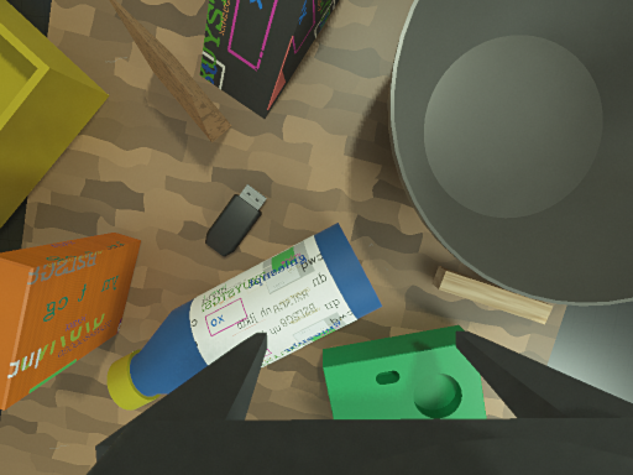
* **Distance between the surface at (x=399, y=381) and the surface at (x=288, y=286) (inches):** 3.6
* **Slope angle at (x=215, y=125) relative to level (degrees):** 90
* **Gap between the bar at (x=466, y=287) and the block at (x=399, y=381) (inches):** 0.8
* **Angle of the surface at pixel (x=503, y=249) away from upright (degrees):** 32
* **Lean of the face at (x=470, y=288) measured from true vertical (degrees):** 90
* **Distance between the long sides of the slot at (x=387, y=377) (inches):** 0.3
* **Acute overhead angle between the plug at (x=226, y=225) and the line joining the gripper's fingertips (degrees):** 52
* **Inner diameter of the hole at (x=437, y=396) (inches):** 1.1
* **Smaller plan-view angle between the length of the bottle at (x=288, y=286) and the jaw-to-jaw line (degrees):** 28
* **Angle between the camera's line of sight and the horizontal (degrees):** 83
